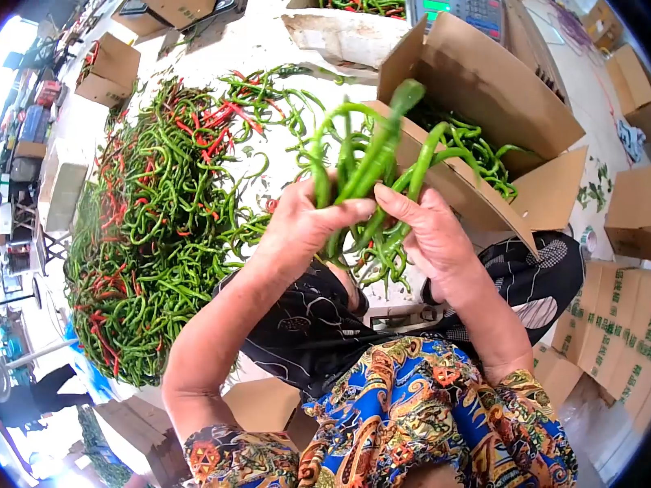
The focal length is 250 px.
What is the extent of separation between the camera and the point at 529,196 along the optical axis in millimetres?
381

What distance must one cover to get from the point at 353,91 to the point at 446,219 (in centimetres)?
64.6

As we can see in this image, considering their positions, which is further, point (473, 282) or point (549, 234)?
point (549, 234)

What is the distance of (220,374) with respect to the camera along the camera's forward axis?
0.24m

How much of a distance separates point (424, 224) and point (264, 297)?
0.17 m

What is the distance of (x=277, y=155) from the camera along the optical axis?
71.2 cm

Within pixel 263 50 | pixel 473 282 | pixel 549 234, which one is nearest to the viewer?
pixel 473 282

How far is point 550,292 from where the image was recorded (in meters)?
0.25

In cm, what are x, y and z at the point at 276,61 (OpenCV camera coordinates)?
(-16.5, -63.6, 68.6)

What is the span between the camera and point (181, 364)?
0.22 meters

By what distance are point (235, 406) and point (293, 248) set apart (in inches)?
25.26

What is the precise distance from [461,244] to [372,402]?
0.20 metres

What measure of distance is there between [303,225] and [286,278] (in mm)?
55

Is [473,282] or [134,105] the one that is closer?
[473,282]

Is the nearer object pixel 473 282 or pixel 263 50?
pixel 473 282

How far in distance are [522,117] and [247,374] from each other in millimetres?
1103

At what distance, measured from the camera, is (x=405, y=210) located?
0.729 ft

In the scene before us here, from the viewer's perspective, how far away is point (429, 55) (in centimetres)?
35.7

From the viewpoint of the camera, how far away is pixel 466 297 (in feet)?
0.79

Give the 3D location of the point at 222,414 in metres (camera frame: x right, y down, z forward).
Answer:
(-0.120, 0.201, 0.225)

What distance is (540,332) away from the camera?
0.28 metres

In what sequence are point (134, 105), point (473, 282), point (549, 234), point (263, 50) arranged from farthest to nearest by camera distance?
point (134, 105)
point (263, 50)
point (549, 234)
point (473, 282)

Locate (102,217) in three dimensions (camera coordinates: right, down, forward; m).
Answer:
(-0.803, -0.099, 0.628)
